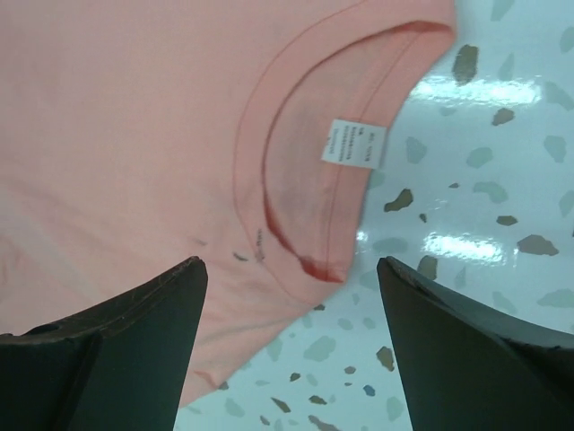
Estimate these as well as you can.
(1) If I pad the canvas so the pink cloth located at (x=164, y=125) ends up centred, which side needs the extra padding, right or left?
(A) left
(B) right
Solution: A
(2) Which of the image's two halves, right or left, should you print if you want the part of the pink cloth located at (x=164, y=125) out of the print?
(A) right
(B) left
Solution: A
